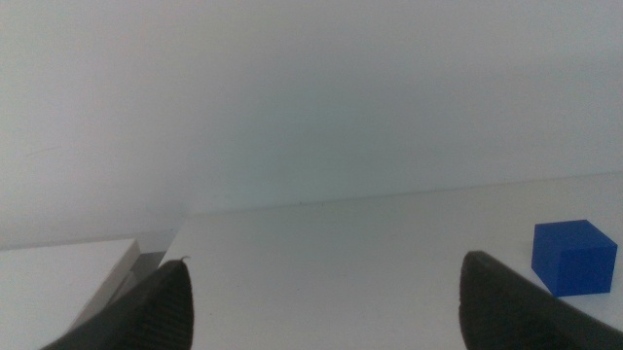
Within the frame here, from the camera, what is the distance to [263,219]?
61.5 cm

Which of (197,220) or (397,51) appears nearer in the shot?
(397,51)

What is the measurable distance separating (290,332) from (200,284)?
0.454ft

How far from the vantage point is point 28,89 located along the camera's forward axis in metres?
0.59

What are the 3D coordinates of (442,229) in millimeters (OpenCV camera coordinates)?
(153, 64, 535)

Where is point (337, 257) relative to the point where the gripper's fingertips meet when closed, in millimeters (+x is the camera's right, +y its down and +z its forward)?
(20, 63, 385)

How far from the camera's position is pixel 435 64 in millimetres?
582

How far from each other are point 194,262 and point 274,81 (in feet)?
0.84

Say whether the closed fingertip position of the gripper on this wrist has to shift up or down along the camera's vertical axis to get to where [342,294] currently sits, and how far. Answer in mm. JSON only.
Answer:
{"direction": "down", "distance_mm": 89}

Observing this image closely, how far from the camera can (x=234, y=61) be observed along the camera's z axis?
57.9 centimetres

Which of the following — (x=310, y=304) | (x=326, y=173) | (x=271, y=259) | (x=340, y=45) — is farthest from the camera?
(x=326, y=173)

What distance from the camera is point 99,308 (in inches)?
19.12

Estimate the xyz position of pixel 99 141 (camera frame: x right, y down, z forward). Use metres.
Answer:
(-0.301, -0.050, 0.616)

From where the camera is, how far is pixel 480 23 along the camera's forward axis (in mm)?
565

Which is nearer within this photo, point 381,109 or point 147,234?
point 381,109

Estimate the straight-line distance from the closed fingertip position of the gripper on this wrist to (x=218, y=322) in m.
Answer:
0.34

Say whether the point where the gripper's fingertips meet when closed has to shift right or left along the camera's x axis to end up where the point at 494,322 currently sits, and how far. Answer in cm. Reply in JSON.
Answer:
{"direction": "right", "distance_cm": 3.6}

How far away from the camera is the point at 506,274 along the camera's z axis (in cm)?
9.9

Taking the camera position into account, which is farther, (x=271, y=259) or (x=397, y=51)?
(x=397, y=51)

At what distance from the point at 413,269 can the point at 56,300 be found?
0.39 meters

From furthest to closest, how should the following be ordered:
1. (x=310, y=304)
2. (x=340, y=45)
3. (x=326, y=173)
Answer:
(x=326, y=173) > (x=340, y=45) > (x=310, y=304)

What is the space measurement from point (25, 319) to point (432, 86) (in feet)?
1.79

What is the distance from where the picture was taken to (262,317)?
0.42m

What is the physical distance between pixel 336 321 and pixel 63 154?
46.1 cm

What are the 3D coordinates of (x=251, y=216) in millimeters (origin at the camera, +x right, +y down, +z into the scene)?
(-92, 56, 630)

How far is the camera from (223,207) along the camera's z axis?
2.140 ft

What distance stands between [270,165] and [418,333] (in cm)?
33.1
